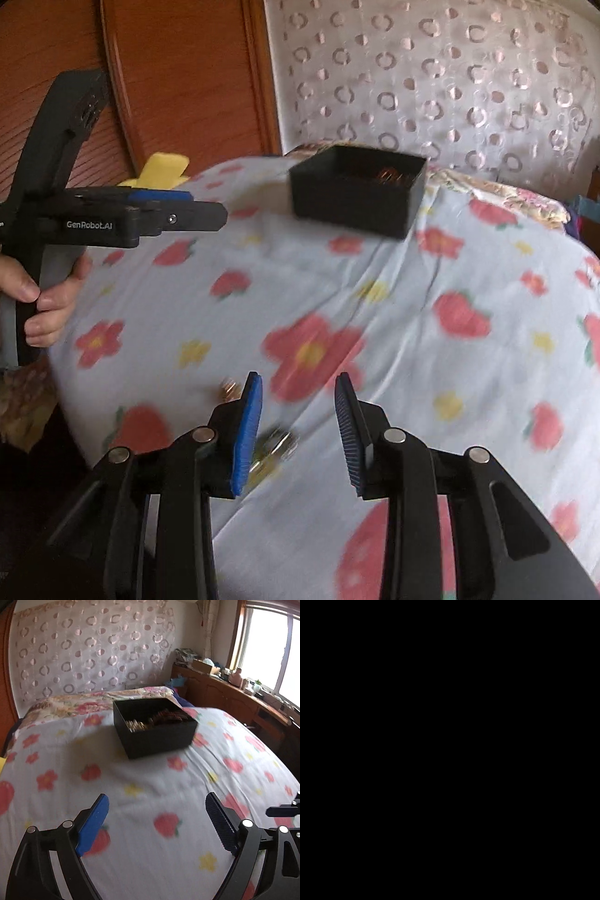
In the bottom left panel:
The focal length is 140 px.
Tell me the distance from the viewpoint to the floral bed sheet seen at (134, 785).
~19.7 cm.

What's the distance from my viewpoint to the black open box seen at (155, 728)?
~21.0 cm.

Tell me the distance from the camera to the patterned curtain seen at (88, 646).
~135.2 cm.

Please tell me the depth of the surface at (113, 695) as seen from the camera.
~118.0 cm.

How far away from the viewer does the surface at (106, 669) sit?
~168.7 cm.

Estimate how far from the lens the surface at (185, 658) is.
~177.1 cm.

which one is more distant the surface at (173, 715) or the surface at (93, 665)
The surface at (93, 665).

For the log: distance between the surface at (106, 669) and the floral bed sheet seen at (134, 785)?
~198.5 cm.

